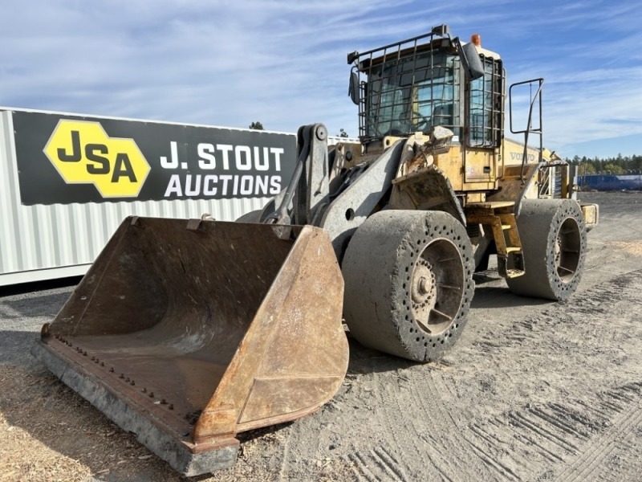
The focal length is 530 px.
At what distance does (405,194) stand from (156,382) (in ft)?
9.10

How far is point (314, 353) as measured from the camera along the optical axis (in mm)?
3088

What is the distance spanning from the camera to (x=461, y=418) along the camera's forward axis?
130 inches

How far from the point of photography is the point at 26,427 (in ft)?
10.7

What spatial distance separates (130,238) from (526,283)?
4.51 meters

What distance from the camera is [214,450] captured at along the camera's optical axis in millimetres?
2506

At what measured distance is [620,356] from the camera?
173 inches

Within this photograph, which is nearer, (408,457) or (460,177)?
(408,457)

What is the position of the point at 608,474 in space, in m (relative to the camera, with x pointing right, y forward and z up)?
(1.48, 2.70, -1.20)

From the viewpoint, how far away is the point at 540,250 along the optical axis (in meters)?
6.08

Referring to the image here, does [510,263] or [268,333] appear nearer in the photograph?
[268,333]

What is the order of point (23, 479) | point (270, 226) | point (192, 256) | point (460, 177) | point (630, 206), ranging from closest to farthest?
point (23, 479) → point (270, 226) → point (192, 256) → point (460, 177) → point (630, 206)

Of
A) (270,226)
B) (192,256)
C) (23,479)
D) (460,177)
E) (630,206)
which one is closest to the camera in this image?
(23,479)

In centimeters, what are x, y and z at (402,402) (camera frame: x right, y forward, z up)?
(55, 355, -109)

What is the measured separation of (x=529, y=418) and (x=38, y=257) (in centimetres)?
740

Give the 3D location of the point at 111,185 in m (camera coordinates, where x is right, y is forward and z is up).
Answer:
(-3.49, 8.74, 0.93)

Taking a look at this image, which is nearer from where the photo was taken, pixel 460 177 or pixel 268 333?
pixel 268 333

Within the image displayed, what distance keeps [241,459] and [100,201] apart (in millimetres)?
6884

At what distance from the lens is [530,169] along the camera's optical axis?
6.50 m

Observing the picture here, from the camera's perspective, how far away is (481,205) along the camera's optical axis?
227 inches

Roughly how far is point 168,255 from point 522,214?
163 inches

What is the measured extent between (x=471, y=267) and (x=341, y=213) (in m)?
1.23

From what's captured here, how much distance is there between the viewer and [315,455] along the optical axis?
2.90m
